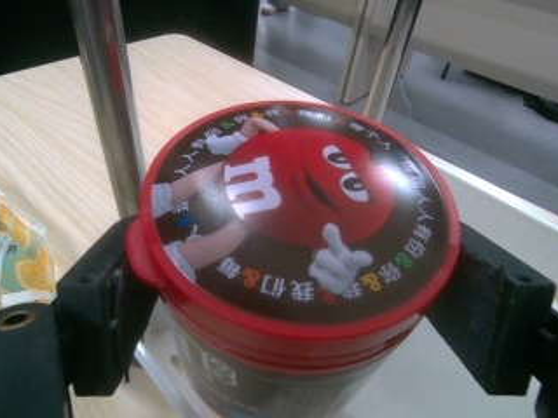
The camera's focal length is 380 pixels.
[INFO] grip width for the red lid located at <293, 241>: 6 cm
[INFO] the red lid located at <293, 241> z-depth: 7 cm
